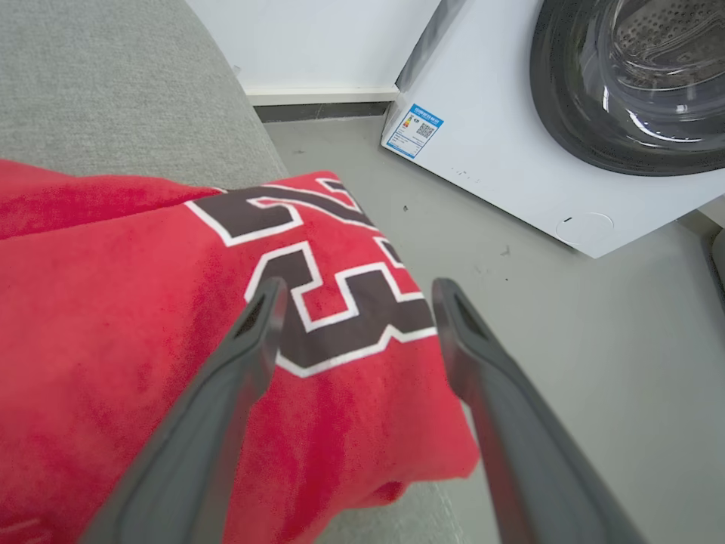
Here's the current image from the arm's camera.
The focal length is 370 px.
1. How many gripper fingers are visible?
Two fingers
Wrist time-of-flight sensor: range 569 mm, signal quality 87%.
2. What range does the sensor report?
The sensor reports a range of 569 mm.
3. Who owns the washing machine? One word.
Unknown
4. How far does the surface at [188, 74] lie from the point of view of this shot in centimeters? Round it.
20
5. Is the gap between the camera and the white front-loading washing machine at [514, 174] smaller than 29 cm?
No.
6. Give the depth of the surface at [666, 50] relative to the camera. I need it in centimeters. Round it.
50
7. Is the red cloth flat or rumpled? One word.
Rumpled
